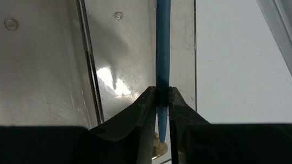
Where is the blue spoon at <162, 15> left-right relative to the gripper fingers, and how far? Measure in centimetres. 0.2 cm right
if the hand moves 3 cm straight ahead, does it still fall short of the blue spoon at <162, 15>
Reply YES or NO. NO
